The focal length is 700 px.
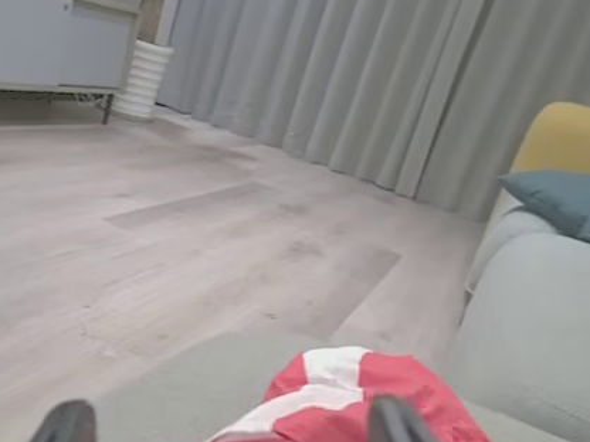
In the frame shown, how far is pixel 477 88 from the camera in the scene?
385.0cm

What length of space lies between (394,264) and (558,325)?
4.976 ft

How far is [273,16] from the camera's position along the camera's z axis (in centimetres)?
406.8

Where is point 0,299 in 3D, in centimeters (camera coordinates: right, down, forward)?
(-55.0, 14.3, 125.5)

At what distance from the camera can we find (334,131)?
4.042m

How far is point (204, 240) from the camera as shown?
2005 mm

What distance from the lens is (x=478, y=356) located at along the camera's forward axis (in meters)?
0.907

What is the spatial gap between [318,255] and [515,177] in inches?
24.00

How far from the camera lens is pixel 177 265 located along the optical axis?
5.722 ft

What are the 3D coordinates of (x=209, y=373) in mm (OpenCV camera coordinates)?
(-61, 108, 486)

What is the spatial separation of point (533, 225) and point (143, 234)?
100.8 centimetres

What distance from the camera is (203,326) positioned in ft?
4.686

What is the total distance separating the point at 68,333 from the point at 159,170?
1520 mm

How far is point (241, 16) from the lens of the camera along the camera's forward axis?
410.9 cm

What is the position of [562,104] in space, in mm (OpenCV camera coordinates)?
(1078, -457, 3069)

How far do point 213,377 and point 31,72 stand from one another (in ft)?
7.835

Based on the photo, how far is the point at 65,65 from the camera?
2.785 metres
